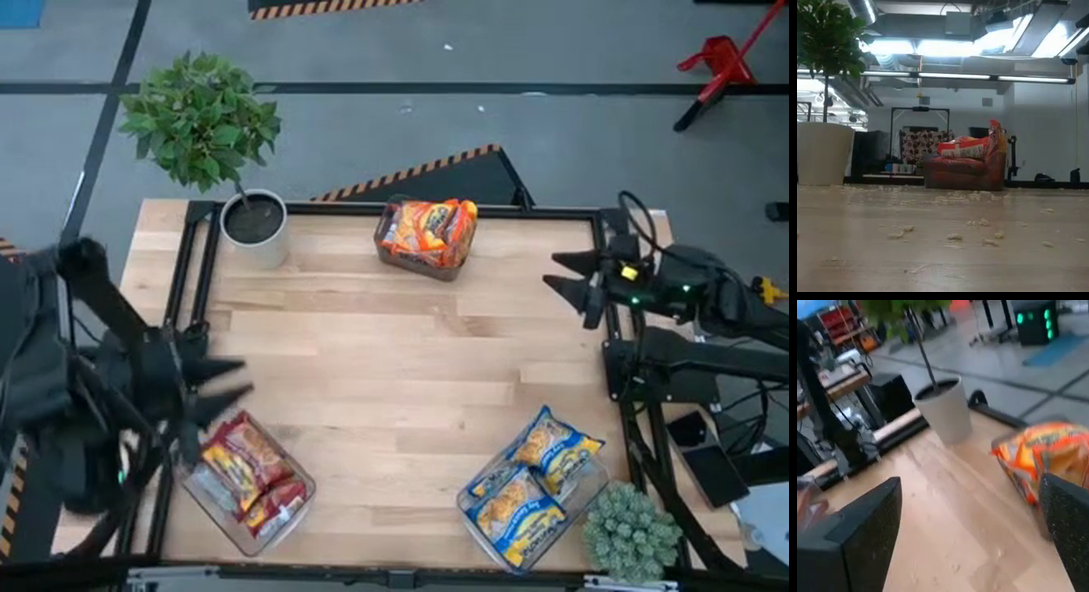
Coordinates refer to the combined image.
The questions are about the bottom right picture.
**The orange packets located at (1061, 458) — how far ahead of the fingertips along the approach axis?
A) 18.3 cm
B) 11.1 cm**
A) 18.3 cm

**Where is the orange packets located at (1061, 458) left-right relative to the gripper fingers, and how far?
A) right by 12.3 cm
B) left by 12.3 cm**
A) right by 12.3 cm

